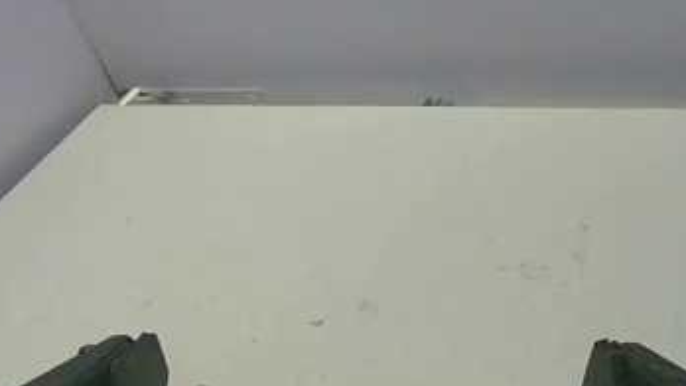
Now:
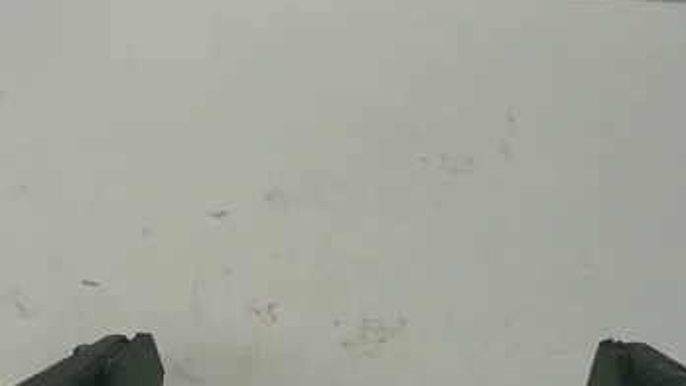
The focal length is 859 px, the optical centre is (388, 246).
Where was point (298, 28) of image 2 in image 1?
[388, 149]
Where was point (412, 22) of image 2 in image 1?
[493, 139]
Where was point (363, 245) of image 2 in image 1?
[447, 348]
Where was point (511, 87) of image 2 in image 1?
[585, 196]
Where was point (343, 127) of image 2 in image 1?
[429, 239]
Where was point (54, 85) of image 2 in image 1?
[173, 209]
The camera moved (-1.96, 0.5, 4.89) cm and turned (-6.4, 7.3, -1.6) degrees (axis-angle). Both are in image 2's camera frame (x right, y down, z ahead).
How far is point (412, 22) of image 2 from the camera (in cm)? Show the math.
In image 1: (493, 139)
Lens distortion: small
Without the rotation = (493, 139) rotated by (6.4, -7.3, 1.6) degrees = (388, 42)
Parallax in x = 388 − 412 = -24 px
Pixels from centre = 388 − 388 = 0 px
Depth = (focal length × move right − pixels from centre × move ahead) ÷ parallax = (859 × (-1.96) − 0 × 4.89) ÷ (-24) = (-1683.64 − 0) ÷ (-24) = -1683.64 ÷ (-24) = 70.2 cm
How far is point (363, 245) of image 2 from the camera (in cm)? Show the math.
In image 1: (447, 348)
Lens distortion: small
Without the rotation = (447, 348) rotated by (6.4, -7.3, 1.6) degrees = (336, 252)
Parallax in x = 336 − 363 = -27 px
Pixels from centre = 336 − 388 = -52 px
Depth = (focal length × move right − pixels from centre × move ahead) ÷ parallax = (859 × (-1.96) − (-52) × 4.89) ÷ (-27) = (-1683.64 − (-254.28)) ÷ (-27) = -1429.36 ÷ (-27) = 52.9 cm
